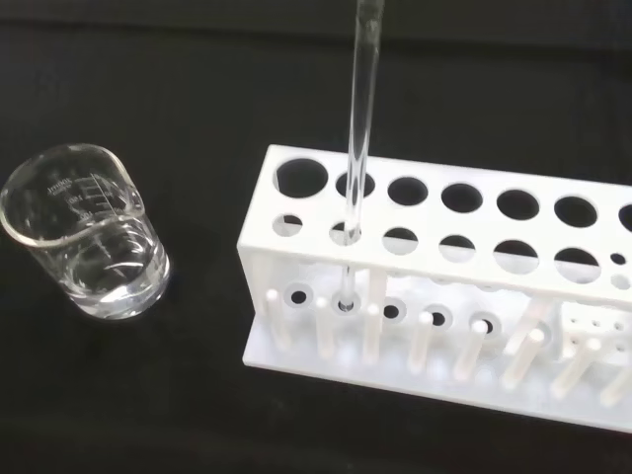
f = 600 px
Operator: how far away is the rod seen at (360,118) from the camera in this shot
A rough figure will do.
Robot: 23 centimeters.
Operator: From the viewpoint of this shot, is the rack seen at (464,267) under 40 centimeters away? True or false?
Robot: True.
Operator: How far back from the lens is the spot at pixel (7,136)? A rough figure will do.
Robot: 48 centimeters.
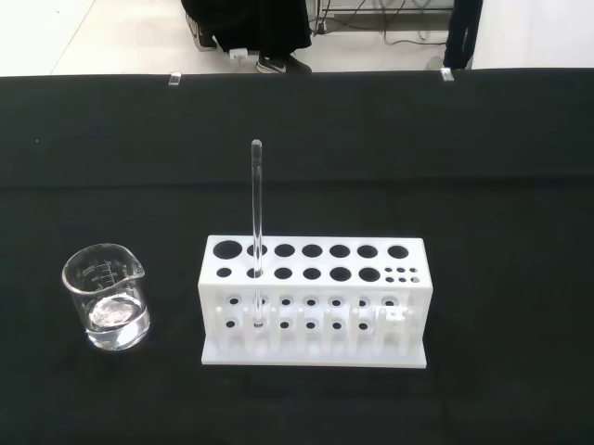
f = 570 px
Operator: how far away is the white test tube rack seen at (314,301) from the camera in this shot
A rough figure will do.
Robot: 58 centimeters.
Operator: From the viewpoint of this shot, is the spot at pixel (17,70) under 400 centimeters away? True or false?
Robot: True.
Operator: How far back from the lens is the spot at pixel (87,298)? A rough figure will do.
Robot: 53 centimeters.
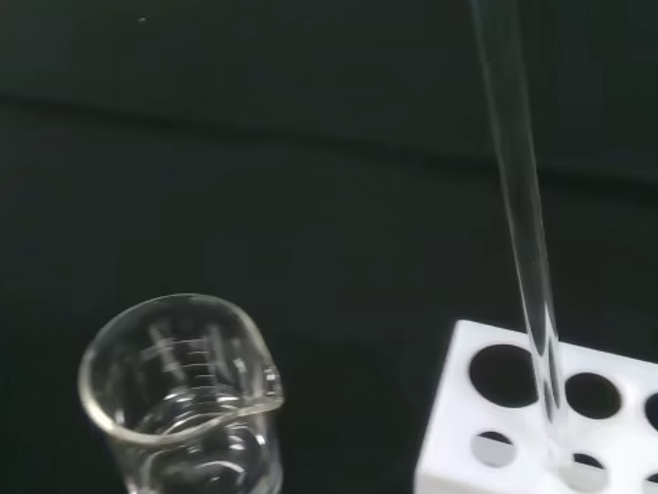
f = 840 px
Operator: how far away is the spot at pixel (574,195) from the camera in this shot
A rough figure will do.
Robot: 51 centimeters.
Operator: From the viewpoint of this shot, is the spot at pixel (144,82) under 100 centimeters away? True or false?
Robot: True.
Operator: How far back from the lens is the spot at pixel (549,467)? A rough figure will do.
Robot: 29 centimeters.
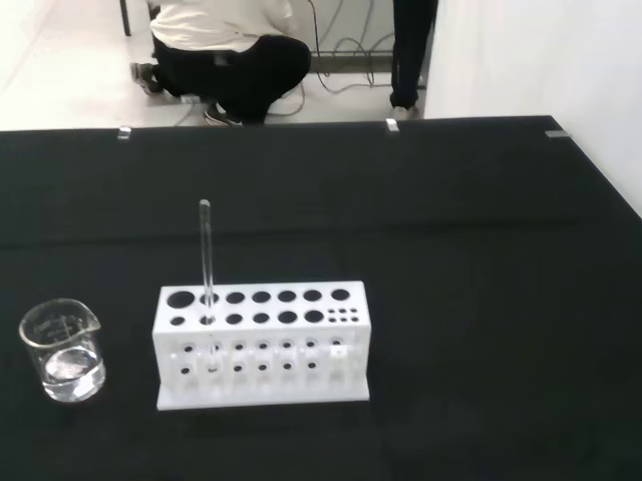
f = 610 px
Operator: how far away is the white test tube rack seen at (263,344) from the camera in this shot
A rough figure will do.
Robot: 67 centimeters.
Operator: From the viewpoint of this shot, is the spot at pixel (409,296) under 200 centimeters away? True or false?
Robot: True.
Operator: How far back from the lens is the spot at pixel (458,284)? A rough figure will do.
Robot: 84 centimeters.
